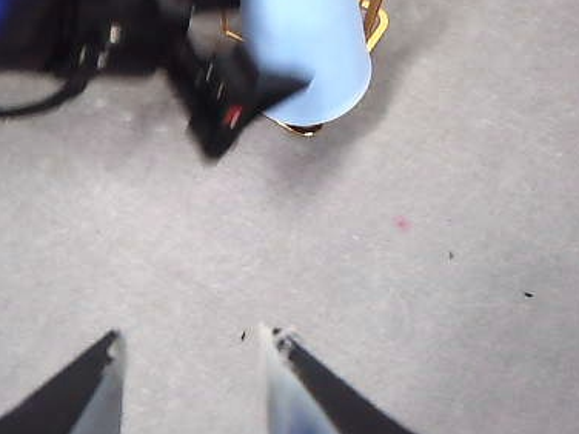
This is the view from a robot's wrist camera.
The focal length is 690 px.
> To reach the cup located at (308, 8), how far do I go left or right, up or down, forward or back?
0.054 m to the right, 0.040 m up and 0.276 m forward.
